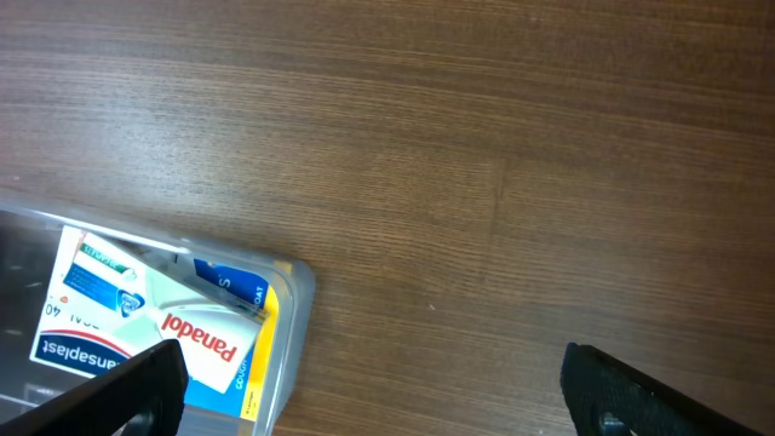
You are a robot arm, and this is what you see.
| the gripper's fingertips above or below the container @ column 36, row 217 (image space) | Below. |
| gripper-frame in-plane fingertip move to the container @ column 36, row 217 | Left: 28.0 cm / down: 5.9 cm. |
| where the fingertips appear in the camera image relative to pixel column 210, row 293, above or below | Below. |
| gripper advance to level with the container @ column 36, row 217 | 20.9 cm. |
